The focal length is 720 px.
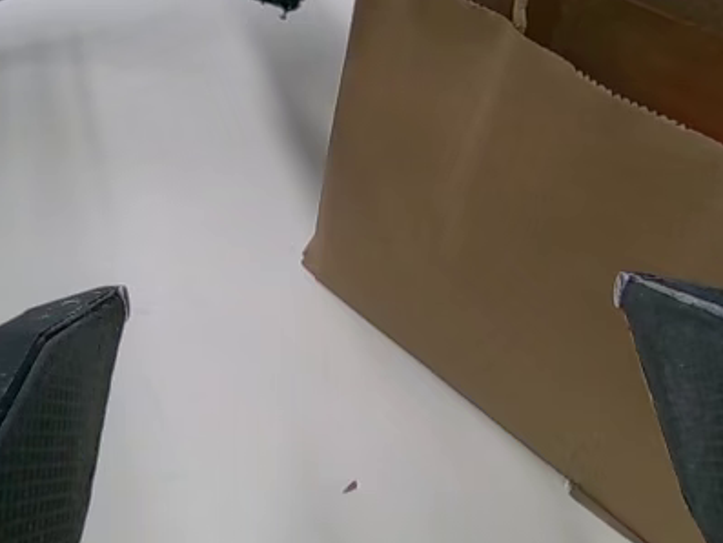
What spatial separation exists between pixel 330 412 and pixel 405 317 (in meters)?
0.048

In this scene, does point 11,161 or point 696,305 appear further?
point 11,161

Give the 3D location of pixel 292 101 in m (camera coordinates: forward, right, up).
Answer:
(0.377, -0.037, 0.091)

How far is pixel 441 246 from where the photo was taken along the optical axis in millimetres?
247

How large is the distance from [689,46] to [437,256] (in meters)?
0.101

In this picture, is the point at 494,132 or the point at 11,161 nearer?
the point at 494,132

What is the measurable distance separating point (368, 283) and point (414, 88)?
0.099 m

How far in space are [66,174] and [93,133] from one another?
0.028 meters

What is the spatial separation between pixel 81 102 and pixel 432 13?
24.1cm

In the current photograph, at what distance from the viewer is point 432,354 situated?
0.954 ft

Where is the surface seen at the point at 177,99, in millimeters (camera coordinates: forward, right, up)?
(373, -98, 92)

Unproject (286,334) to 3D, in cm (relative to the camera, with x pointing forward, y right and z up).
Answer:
(30.7, -3.2, -2.7)

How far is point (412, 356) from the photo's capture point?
304 millimetres

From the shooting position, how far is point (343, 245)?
0.951 feet

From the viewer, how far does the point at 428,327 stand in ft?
0.922

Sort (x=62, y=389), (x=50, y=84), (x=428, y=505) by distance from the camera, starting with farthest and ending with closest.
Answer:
(x=50, y=84) > (x=428, y=505) > (x=62, y=389)

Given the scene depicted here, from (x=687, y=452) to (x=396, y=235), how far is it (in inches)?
6.92

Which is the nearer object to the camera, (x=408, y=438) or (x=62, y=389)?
(x=62, y=389)

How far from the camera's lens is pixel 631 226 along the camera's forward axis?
188 mm

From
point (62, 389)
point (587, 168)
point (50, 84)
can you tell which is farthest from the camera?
point (50, 84)

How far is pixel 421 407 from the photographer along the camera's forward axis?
0.291m

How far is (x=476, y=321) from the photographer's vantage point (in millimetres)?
258

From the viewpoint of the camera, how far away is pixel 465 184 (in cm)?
22.2
